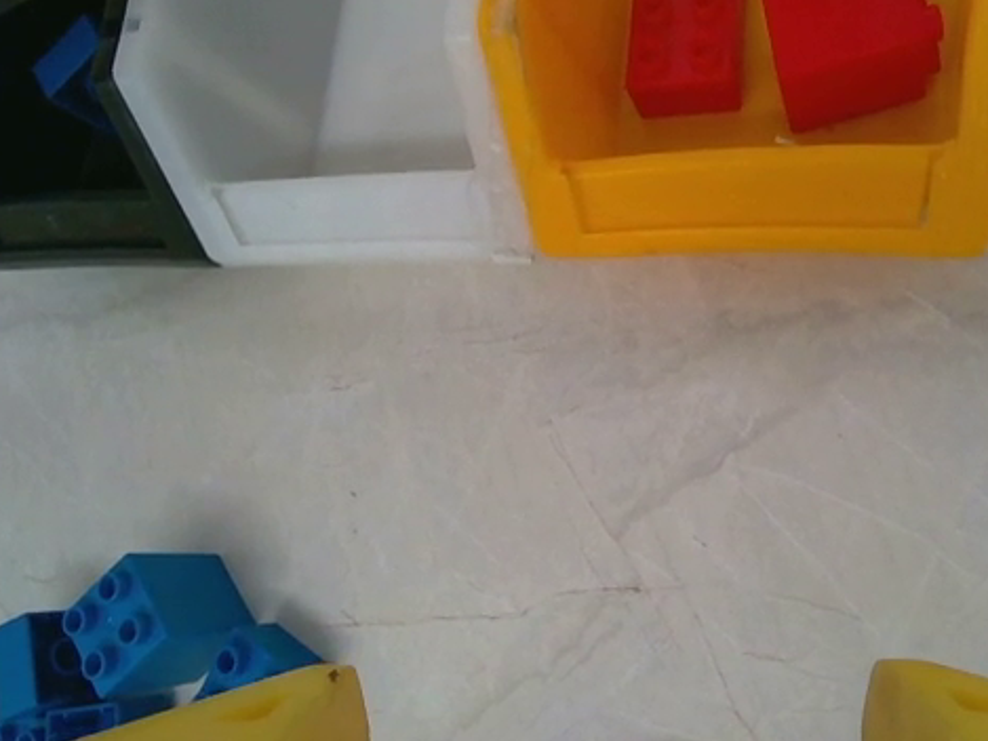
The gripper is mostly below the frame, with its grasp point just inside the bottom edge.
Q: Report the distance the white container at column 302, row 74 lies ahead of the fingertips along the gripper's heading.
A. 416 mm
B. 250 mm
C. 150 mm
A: B
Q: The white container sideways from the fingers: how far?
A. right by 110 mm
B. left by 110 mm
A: B
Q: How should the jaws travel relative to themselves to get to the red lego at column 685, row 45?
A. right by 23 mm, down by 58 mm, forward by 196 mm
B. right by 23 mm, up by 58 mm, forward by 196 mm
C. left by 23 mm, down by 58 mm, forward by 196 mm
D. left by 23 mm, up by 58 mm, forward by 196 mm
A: B
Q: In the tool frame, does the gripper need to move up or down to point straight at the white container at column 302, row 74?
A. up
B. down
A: A
